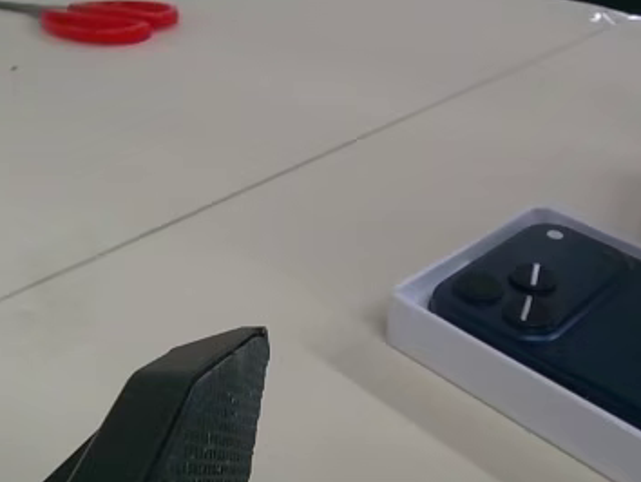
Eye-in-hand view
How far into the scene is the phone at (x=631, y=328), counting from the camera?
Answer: 8.6 inches.
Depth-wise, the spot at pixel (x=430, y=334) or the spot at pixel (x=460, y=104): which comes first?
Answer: The spot at pixel (x=430, y=334).
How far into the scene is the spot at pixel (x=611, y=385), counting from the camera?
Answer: 7.6 inches.
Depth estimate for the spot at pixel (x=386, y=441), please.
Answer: 8.0 inches.
